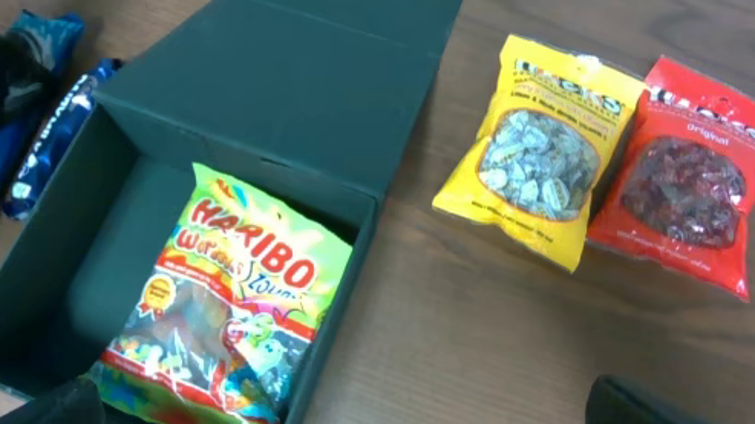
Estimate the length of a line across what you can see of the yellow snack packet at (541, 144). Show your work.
Actual size ≈ 9.3 cm
Edge pixels: (484, 119), (601, 172)
Apparent size = √((601 - 484)² + (172 - 119)²) = 128 px
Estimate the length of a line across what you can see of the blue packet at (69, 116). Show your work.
Actual size ≈ 14.4 cm
Edge pixels: (8, 216), (105, 59)
Apparent size = √((105 - 8)² + (216 - 59)²) = 185 px
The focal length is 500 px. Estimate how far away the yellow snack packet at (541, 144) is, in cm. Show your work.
Distance from the camera = focal length × actual size / apparent size = 500 × 9.3 / 128 = 36.3 cm
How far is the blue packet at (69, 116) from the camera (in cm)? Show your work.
Distance from the camera = focal length × actual size / apparent size = 500 × 14.4 / 185 = 38.9 cm
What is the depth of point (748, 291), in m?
0.338
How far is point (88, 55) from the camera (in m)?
0.424
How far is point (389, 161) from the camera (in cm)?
32.0
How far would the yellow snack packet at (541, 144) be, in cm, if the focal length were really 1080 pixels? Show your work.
Distance from the camera = focal length × actual size / apparent size = 1080 × 9.3 / 128 = 78.5 cm
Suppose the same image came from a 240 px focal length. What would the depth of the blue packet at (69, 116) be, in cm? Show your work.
Distance from the camera = focal length × actual size / apparent size = 240 × 14.4 / 185 = 18.7 cm
